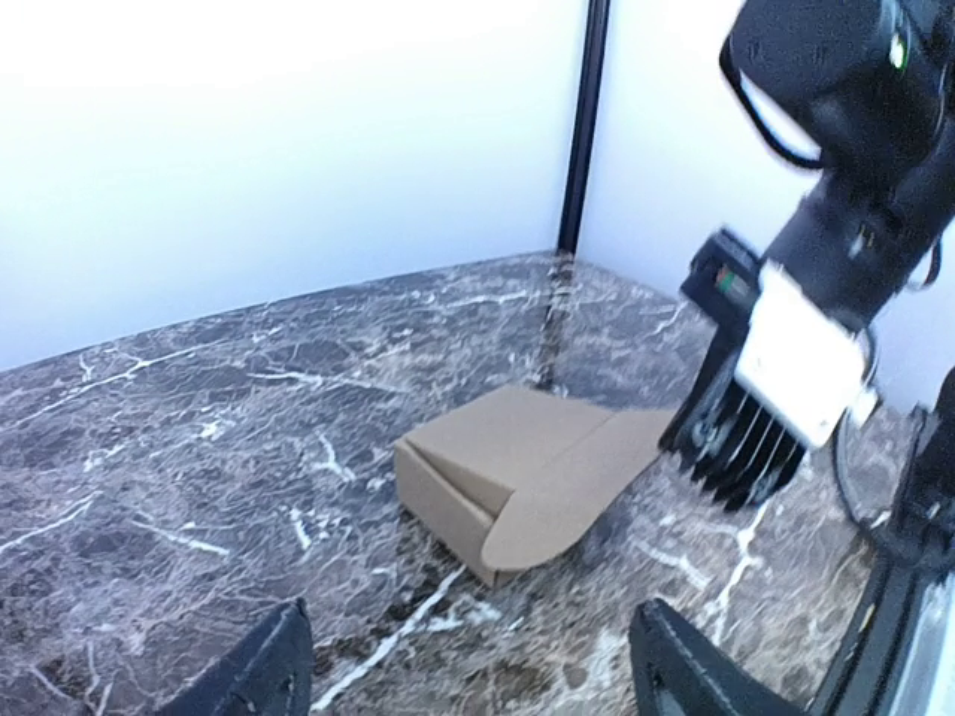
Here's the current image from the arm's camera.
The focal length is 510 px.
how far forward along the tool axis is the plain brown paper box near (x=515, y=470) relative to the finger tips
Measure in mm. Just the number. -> 165
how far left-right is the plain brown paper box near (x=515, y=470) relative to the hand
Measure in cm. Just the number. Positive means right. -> +2.4
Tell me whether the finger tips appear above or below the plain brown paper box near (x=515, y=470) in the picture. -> below
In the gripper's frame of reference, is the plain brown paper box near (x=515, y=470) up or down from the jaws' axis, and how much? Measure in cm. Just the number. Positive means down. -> +8.0
